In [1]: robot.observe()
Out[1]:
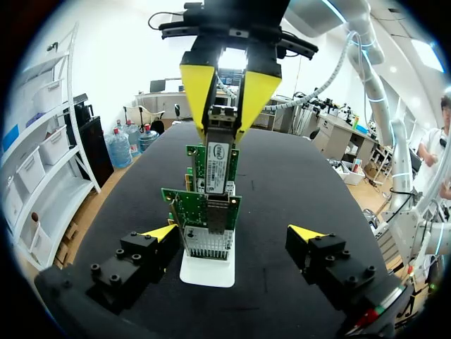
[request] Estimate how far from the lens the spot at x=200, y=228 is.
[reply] Roughly 13.1 centimeters.
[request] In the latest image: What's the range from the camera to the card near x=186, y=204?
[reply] Roughly 11.7 centimeters.
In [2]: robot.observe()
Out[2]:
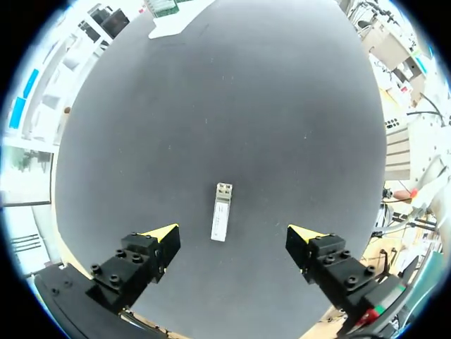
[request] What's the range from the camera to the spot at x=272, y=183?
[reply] Roughly 14.0 centimeters.
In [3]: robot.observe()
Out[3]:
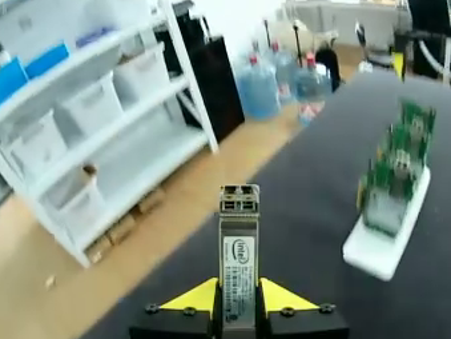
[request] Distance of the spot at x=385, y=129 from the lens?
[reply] Roughly 53.7 centimeters.
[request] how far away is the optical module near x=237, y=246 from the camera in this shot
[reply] Roughly 10.1 centimeters.
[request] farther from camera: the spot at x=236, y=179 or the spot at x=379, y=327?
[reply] The spot at x=236, y=179.
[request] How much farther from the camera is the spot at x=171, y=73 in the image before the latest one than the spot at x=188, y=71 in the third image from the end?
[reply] 7.7 centimeters.
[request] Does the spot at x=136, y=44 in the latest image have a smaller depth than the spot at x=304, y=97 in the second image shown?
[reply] No.
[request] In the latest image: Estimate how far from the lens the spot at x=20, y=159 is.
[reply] Roughly 108.8 centimeters.
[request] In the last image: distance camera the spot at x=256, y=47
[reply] Roughly 228.5 centimeters.
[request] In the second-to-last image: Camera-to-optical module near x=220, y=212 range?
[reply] Roughly 13.3 centimeters.
